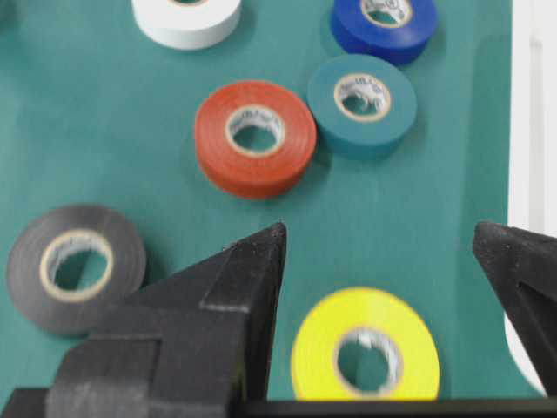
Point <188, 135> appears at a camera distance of 36.0 centimeters.
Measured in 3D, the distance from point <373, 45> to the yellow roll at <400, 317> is 19.0 centimeters.
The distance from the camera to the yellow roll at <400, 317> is 29.9 centimeters.
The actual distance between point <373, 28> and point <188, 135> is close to 15.0 centimeters.
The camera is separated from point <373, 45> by 38.4 centimeters.
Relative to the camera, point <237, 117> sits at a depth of 35.0 centimeters.
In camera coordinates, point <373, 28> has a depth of 39.1 centimeters.
